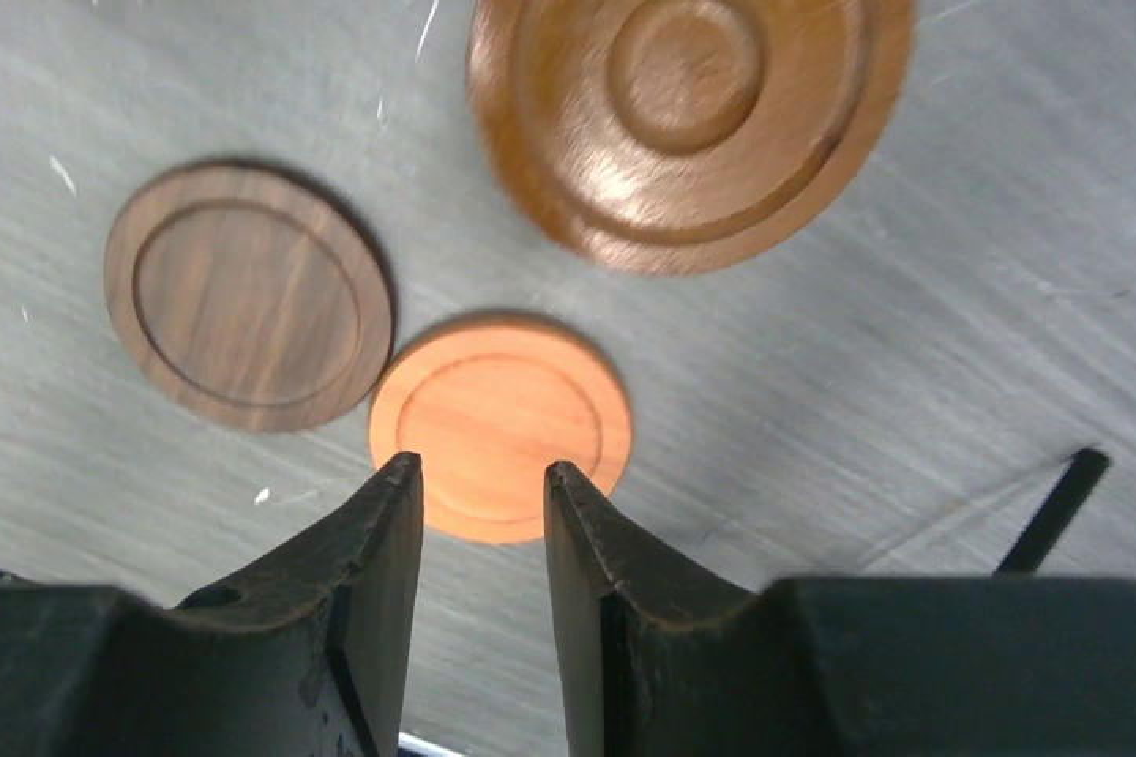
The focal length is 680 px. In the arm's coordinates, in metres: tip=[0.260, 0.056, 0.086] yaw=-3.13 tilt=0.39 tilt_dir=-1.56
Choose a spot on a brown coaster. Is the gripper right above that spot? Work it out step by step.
Brown coaster: at (245, 287)
Going straight down, the gripper lands at: (485, 336)
Offset right in the image ≈ -0.073 m
Offset up in the image ≈ 0.016 m
Image right, in the arm's axes = (cos(yaw), sin(yaw)) = (cos(-3.13), sin(-3.13)) = (-1.000, -0.012)
Image up, in the arm's axes = (-sin(yaw), cos(yaw)) = (0.012, -1.000)
Move = offset right · image right + offset up · image up = -0.073 · (-1.000, -0.012) + 0.016 · (0.012, -1.000) = (0.073, -0.015) m
Target = tip + move = (0.260, 0.056) + (0.073, -0.015) = (0.333, 0.041) m
Length of the move = √(0.073² + (-0.015)²) = 0.075 m
Lined up (within 0.02 m)? 0.075 ≥ 0.02, so no
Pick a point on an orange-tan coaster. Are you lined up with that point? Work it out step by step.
Orange-tan coaster: at (500, 401)
Going straight down, the gripper lands at: (485, 336)
Offset right in the image ≈ 0.005 m
Offset up in the image ≈ -0.024 m
Image right, in the arm's axes = (cos(yaw), sin(yaw)) = (cos(-3.13), sin(-3.13)) = (-1.000, -0.012)
Image up, in the arm's axes = (-sin(yaw), cos(yaw)) = (0.012, -1.000)
Move = offset right · image right + offset up · image up = 0.005 · (-1.000, -0.012) + (-0.024) · (0.012, -1.000) = (-0.005, 0.024) m
Target = tip + move = (0.260, 0.056) + (-0.005, 0.024) = (0.255, 0.080) m
Length of the move = √((-0.005)² + 0.024²) = 0.025 m
Lined up (within 0.02 m)? 0.025 ≥ 0.02, so no
